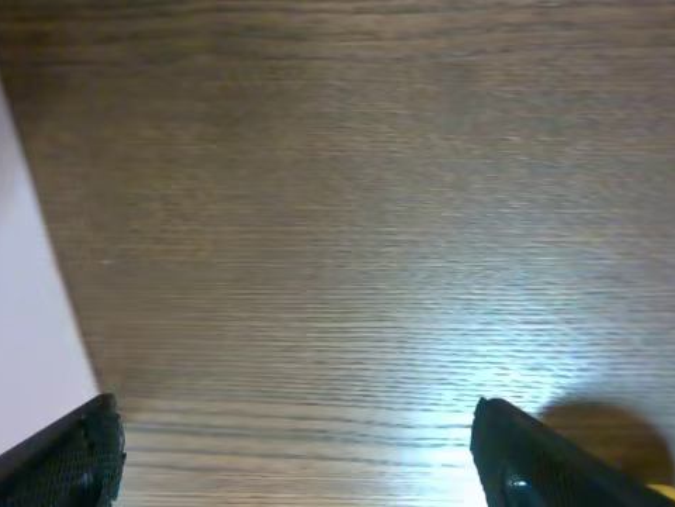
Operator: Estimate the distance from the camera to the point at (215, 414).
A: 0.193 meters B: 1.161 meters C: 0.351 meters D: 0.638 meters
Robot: A: 0.193 meters
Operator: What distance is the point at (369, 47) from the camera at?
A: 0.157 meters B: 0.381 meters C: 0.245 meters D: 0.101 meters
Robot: A: 0.157 meters
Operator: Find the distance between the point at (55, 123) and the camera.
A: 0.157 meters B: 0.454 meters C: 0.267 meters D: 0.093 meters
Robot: A: 0.157 meters
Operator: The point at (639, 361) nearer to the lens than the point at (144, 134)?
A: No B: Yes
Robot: A: No
